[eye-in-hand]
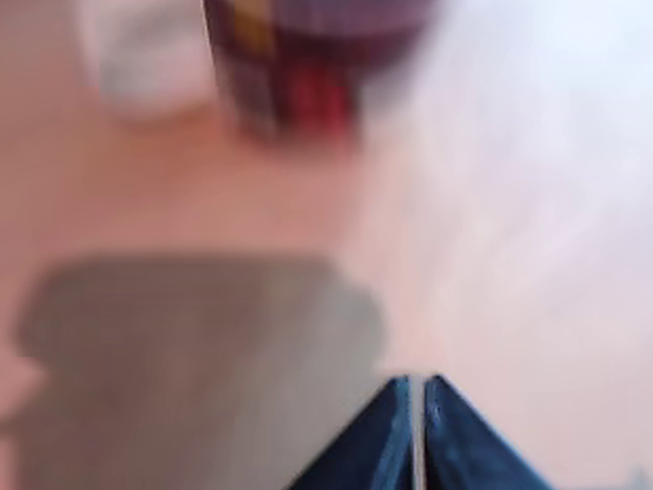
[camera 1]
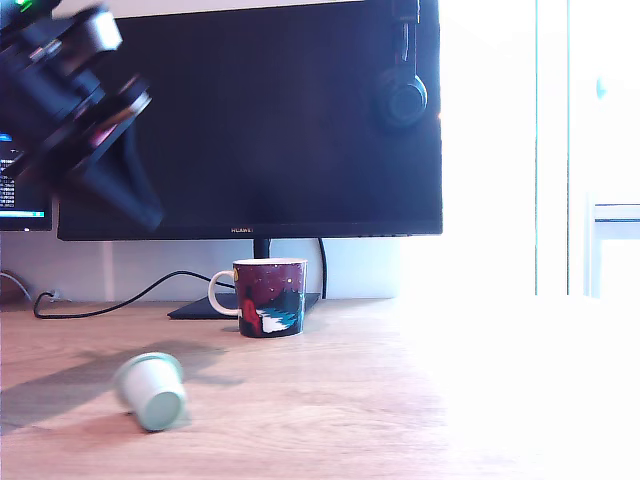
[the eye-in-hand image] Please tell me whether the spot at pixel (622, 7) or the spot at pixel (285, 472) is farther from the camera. The spot at pixel (622, 7).
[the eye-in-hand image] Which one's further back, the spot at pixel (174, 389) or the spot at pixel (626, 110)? The spot at pixel (626, 110).
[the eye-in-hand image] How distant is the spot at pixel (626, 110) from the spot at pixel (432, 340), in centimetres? 10.5 cm.
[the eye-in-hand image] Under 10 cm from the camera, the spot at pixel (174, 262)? Nope.
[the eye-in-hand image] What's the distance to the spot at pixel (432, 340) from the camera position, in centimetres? 26.3 cm.
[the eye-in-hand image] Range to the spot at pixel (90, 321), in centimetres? 25.6 cm.
